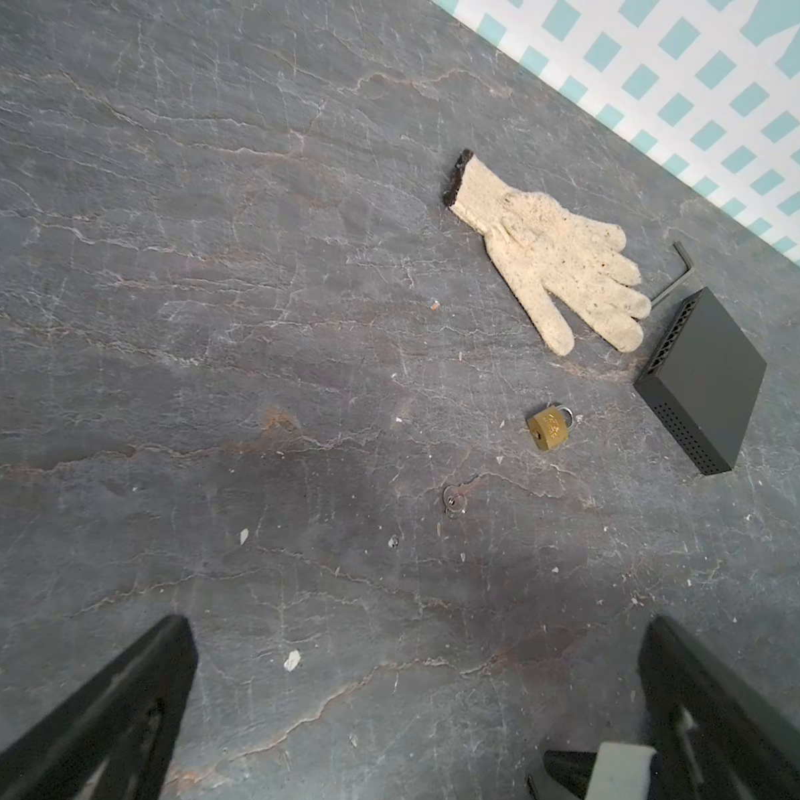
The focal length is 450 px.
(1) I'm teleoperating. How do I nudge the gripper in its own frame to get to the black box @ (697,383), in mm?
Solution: You'd move 256 mm right, 87 mm down and 293 mm forward.
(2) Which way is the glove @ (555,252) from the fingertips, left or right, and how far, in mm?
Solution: About 131 mm right, I think.
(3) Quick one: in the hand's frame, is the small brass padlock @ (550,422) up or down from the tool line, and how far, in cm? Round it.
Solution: Go 8 cm down.
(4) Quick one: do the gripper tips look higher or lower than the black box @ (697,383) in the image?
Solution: The gripper tips are lower in the image.
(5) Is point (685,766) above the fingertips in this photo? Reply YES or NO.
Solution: NO.
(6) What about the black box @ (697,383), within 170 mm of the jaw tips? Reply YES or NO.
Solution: NO
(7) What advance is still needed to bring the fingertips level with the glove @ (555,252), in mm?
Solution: Around 347 mm to go.
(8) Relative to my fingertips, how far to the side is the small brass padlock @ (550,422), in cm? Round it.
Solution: My estimate is 10 cm right.
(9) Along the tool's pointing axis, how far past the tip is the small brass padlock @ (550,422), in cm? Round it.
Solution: 22 cm ahead.
